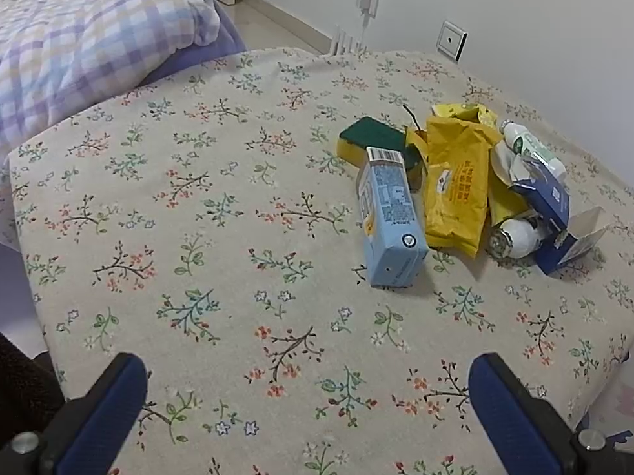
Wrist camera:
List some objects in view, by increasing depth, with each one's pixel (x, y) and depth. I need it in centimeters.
1. light blue carton: [396, 247]; 27.5 cm
2. white bottle: [517, 238]; 32.0 cm
3. yellow plastic packet: [456, 185]; 33.1 cm
4. white bottle: [518, 137]; 46.7 cm

